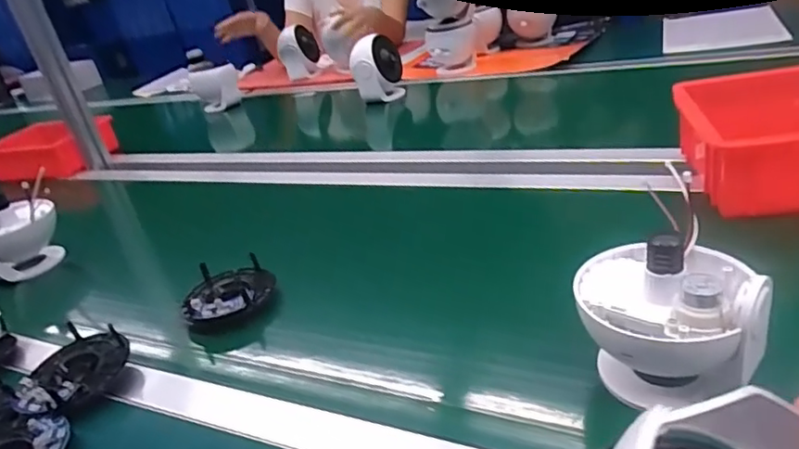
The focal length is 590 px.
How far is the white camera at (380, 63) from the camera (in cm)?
123.6
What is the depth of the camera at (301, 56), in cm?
151.8
